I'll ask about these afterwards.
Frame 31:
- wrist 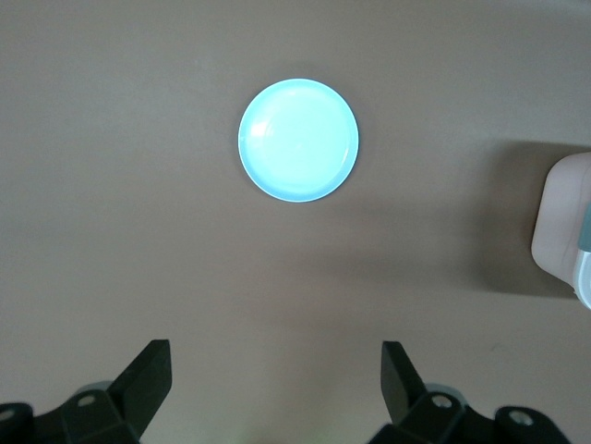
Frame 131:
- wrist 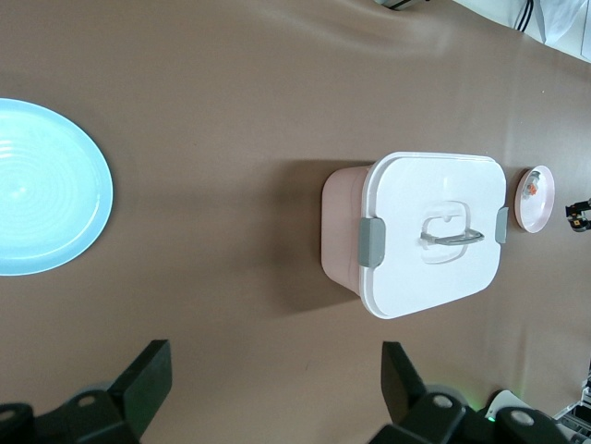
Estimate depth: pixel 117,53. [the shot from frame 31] Roughly 0.54 m
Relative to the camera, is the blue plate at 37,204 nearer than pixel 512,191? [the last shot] Yes
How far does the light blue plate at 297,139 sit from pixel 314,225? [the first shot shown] Roughly 0.14 m
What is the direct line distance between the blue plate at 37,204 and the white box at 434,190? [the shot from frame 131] Roughly 0.51 m
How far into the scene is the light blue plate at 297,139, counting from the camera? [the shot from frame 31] Roughly 0.56 m
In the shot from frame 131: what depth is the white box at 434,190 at Roughly 0.53 m
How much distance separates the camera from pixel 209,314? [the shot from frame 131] Roughly 0.53 m
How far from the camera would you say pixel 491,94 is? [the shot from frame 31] Roughly 0.56 m
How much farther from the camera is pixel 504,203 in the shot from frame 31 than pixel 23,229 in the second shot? 0.20 m
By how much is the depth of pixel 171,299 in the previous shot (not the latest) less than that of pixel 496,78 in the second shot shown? 0.21 m
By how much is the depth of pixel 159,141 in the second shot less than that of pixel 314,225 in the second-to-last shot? 0.13 m
